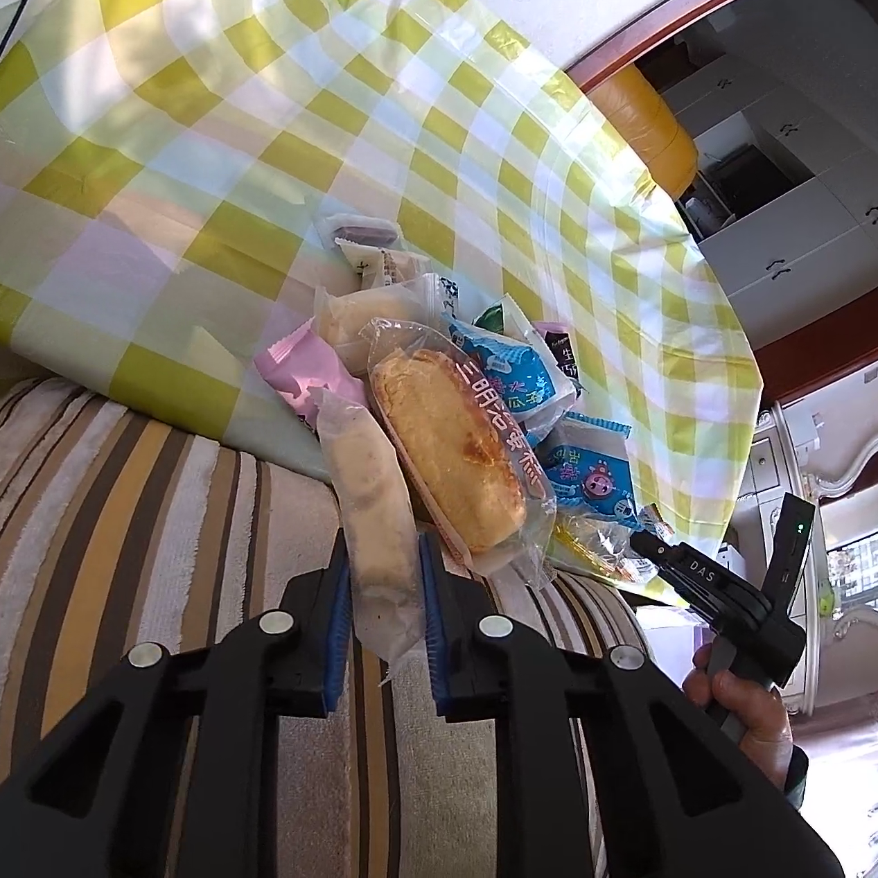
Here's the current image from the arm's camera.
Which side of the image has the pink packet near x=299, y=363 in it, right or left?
Left
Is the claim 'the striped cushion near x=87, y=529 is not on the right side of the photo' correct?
Yes
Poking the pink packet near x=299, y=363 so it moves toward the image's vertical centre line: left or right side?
Left
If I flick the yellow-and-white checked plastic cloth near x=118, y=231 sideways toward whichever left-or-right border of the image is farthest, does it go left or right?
Right
